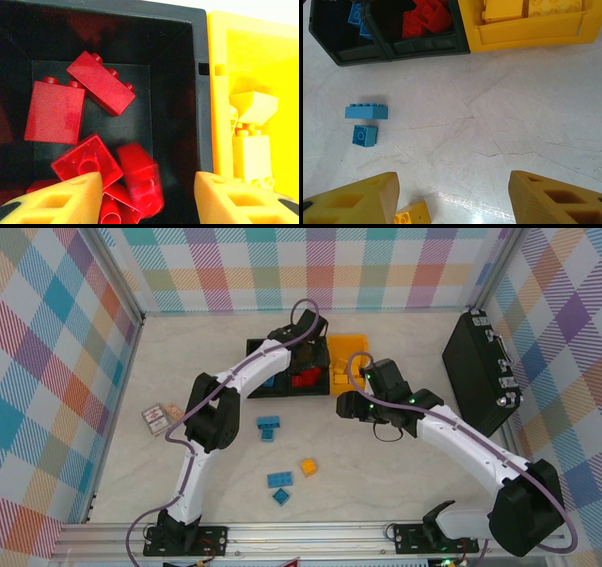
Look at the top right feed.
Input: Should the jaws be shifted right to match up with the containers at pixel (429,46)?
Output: nope
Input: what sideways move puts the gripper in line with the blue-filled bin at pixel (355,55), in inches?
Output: 6.1 inches to the left, more or less.
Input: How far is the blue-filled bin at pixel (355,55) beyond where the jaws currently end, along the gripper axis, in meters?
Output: Still 0.234 meters.
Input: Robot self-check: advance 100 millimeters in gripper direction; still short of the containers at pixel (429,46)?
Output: yep
